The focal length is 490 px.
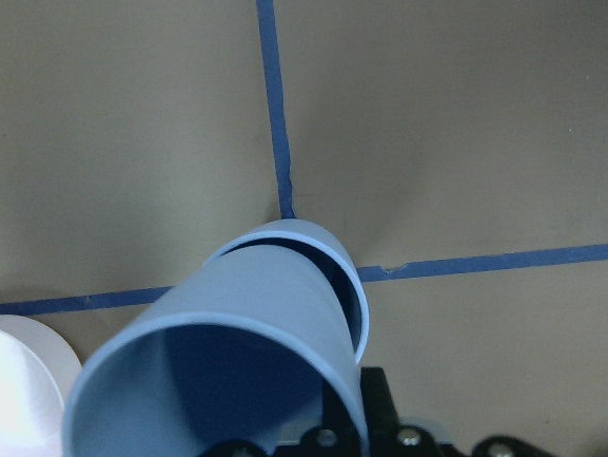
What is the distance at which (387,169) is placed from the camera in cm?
29.6

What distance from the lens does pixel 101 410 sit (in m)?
0.140

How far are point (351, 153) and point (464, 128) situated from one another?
0.068 m

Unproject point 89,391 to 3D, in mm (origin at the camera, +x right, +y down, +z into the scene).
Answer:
(-56, 43, 131)

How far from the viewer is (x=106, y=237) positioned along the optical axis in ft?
1.045

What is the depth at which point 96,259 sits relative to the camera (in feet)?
1.054

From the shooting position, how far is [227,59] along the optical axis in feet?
0.965

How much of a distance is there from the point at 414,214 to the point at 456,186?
0.030 metres

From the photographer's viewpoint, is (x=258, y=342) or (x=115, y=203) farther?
(x=115, y=203)

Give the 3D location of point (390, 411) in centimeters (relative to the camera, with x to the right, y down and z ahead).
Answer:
(2.3, 4.8, 12.9)

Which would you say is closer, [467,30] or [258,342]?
[258,342]

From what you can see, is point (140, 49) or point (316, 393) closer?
point (316, 393)

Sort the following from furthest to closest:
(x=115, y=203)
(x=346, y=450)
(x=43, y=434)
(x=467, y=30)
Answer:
(x=43, y=434) → (x=115, y=203) → (x=467, y=30) → (x=346, y=450)

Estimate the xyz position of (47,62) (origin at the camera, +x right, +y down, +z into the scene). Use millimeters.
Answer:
(-158, -102, 304)

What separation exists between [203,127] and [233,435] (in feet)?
0.613

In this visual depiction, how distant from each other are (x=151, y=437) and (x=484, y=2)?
275mm

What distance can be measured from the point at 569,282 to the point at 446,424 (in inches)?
4.73

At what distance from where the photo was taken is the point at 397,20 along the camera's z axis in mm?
282

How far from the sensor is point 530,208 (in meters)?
0.292

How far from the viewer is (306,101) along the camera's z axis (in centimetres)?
29.4

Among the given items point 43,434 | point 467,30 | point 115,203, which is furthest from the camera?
point 43,434

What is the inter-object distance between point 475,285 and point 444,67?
0.134m

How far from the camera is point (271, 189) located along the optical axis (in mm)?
304
